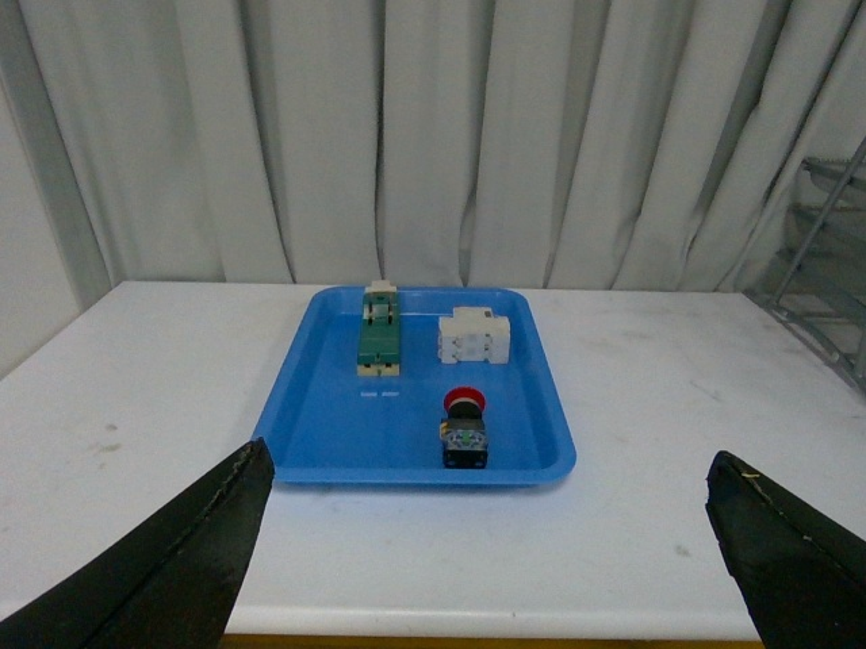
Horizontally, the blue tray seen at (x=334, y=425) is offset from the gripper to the left.
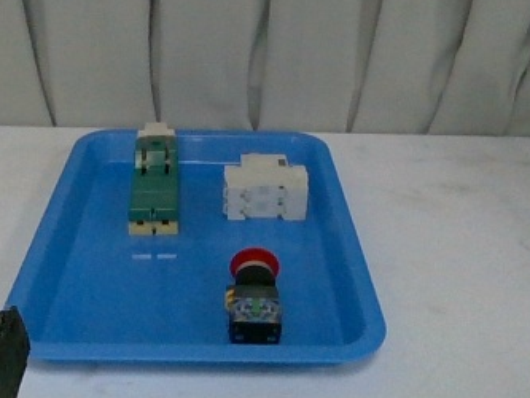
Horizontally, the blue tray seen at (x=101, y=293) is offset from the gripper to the left.
